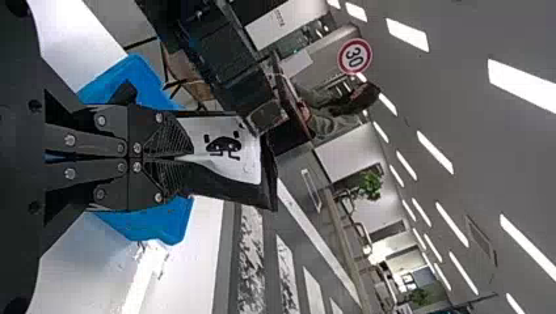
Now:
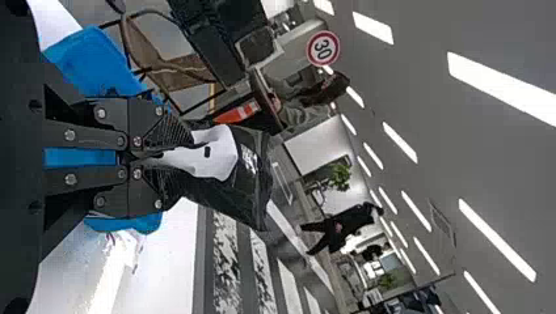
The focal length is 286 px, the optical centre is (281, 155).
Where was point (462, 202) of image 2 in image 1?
[503, 217]
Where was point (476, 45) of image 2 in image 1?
[521, 51]
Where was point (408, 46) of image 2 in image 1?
[445, 54]
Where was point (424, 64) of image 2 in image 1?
[461, 72]
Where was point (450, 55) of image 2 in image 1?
[491, 63]
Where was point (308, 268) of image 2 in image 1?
[335, 278]
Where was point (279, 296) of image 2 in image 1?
[304, 304]
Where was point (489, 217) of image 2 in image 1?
[535, 237]
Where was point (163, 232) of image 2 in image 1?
[188, 241]
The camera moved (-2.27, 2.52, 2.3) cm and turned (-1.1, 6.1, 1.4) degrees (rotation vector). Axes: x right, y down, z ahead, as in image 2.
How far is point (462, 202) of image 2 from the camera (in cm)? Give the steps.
In image 1: (503, 217)
Lens distortion: small
Without the rotation = (503, 217) rotated by (1.1, -6.1, -1.4) degrees = (458, 202)
Shift in x = 458 − 462 = -4 px, too small to triangulate
Estimated depth ≈ 382.5 cm
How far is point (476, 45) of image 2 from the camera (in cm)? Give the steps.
In image 1: (521, 51)
Lens distortion: small
Without the rotation = (521, 51) rotated by (1.1, -6.1, -1.4) degrees = (472, 48)
Shift in x = 472 − 476 = -4 px, too small to triangulate
Estimated depth ≈ 246.5 cm
